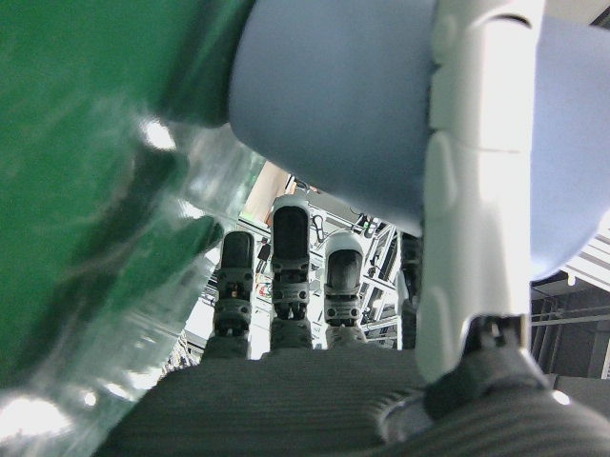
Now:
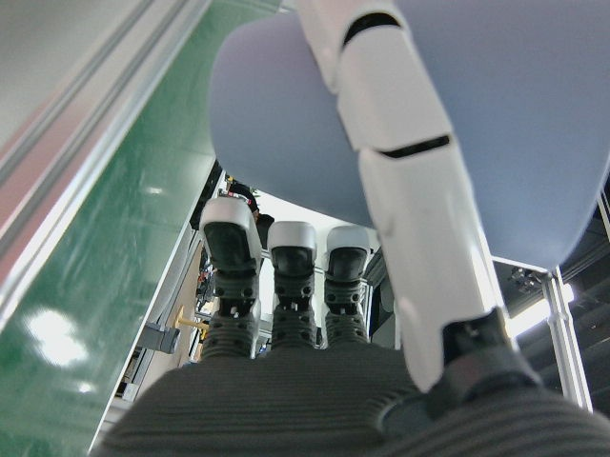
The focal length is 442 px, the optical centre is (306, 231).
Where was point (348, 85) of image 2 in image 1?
moved
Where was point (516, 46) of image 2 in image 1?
out of view
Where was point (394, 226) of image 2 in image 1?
moved
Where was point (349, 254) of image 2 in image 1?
moved
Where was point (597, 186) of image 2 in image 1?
out of view
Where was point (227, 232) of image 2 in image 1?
moved
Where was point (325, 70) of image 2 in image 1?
moved
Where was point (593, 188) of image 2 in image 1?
out of view
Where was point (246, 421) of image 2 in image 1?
on the gripper
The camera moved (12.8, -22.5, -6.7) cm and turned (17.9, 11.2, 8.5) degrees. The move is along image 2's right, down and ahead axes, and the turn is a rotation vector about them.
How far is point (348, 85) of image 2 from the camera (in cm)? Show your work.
In image 1: it moved, so can't triangulate
Estimated depth ≈ 7.8 cm
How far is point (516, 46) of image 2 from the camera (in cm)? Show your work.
In image 1: out of view, so can't triangulate
Estimated depth ≈ 8.8 cm
